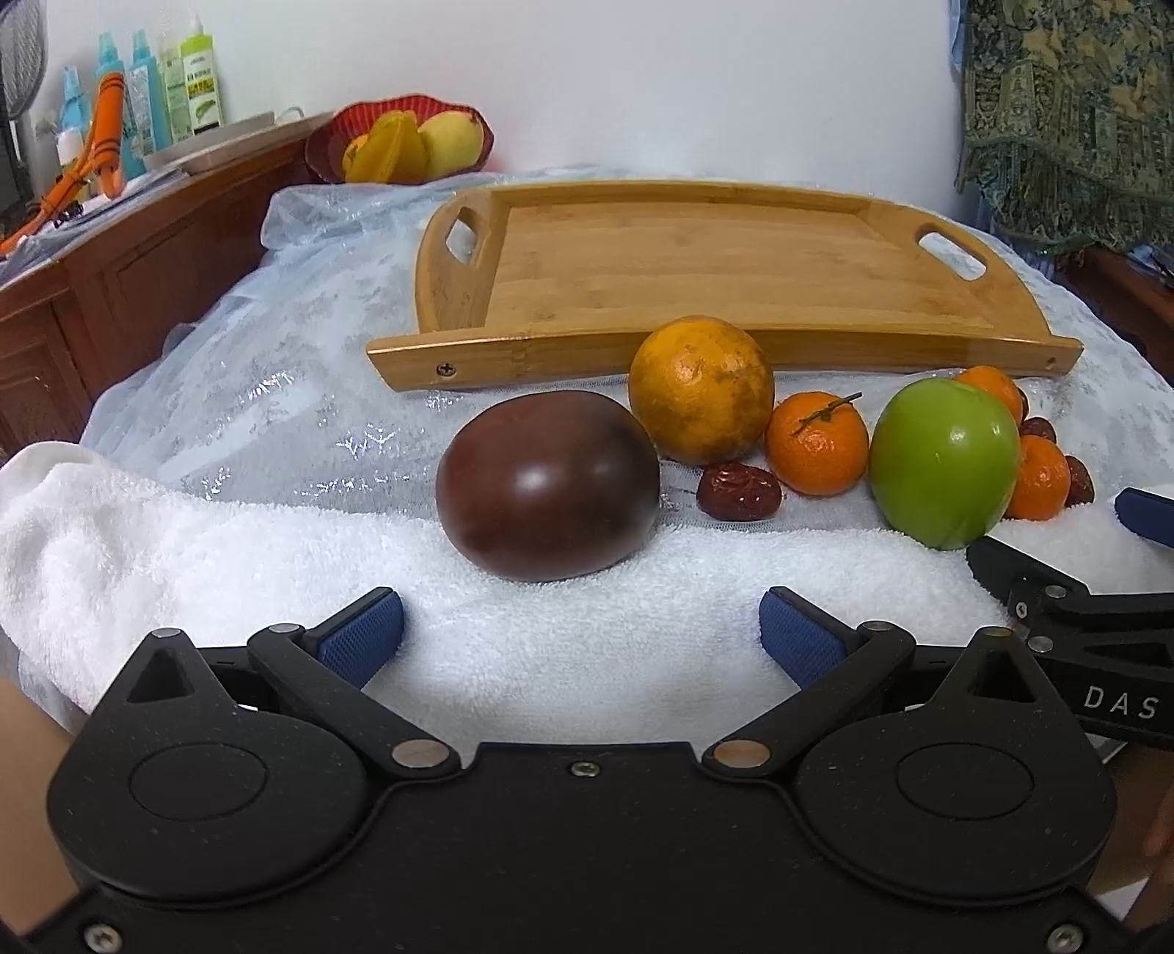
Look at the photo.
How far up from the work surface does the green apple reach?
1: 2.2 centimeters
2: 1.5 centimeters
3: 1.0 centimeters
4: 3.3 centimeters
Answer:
4: 3.3 centimeters
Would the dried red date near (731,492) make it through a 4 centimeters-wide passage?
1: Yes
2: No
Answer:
1: Yes
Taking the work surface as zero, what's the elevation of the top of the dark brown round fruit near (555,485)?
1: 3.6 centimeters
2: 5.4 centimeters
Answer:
1: 3.6 centimeters
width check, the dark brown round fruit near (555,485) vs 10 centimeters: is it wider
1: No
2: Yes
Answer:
1: No
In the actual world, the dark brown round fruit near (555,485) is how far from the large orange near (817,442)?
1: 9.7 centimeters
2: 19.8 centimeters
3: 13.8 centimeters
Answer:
1: 9.7 centimeters
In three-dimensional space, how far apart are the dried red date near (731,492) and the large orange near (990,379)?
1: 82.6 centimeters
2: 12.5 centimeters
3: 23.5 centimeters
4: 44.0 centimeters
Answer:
2: 12.5 centimeters
